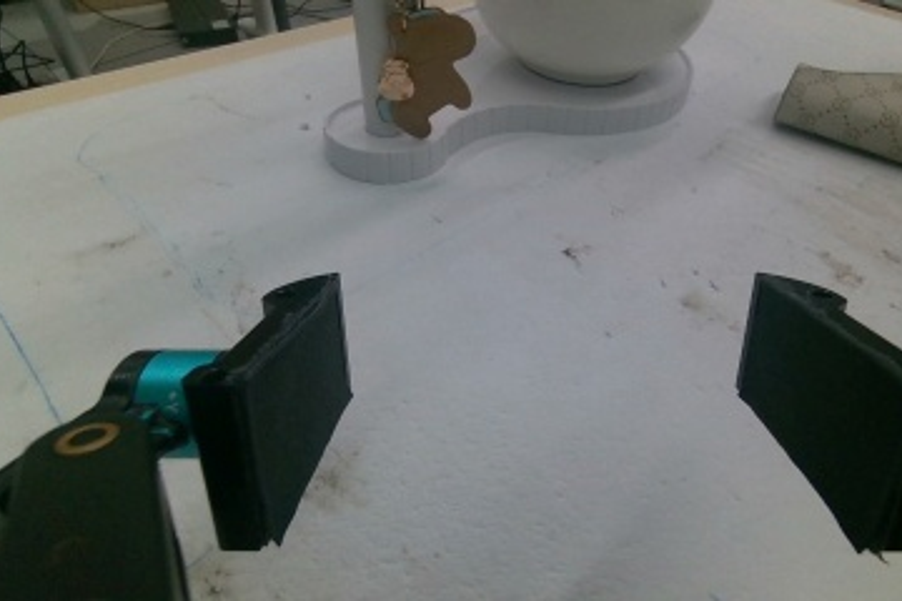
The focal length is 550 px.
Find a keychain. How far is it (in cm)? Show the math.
Pixel: (432, 33)
Edge pixels: (383, 65), (455, 71)
Size in pixels = √((455 − 383)² + (71 − 65)²) = 72 px
Real size ≈ 3.1 cm
Depth = focal length × real size / size in pixels = 550 × 3.1 / 72 = 23.7 cm
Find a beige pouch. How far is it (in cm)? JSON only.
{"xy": [885, 113], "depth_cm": 29.5}
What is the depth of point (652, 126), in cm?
32.1
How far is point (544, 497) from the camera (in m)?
0.151
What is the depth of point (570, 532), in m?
0.145
